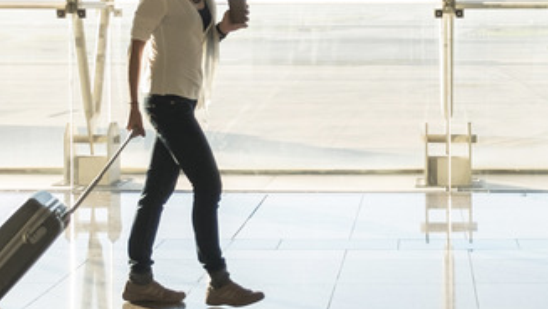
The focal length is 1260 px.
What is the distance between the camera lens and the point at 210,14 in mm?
5207

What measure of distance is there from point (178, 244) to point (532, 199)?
2.45 meters

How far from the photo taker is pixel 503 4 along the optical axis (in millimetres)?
8104

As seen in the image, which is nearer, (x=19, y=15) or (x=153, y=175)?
(x=153, y=175)

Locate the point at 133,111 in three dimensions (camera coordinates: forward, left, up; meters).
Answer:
(4.98, 0.54, 0.17)

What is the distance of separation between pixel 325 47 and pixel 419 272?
4.18m

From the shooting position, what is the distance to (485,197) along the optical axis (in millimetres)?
7884

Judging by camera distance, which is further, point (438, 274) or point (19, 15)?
point (19, 15)

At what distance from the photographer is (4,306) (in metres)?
5.14

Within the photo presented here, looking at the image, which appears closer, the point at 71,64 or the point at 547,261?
the point at 547,261

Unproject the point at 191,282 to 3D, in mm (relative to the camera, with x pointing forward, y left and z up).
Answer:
(5537, 349, -552)

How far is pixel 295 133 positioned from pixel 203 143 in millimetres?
4947

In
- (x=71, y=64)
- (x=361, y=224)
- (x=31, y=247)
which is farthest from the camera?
(x=71, y=64)

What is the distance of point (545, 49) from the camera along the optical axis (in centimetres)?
964

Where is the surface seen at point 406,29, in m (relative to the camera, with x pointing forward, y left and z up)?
(8.94, -0.94, 0.89)

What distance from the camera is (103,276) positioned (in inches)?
225

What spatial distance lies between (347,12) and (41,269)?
380 centimetres

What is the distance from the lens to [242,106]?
9.86 meters

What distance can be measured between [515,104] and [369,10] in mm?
1706

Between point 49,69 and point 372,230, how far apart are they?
5.46m

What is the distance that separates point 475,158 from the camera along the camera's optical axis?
369 inches

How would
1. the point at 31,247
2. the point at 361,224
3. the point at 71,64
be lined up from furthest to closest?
the point at 71,64, the point at 361,224, the point at 31,247

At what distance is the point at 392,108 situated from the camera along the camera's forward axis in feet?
32.2
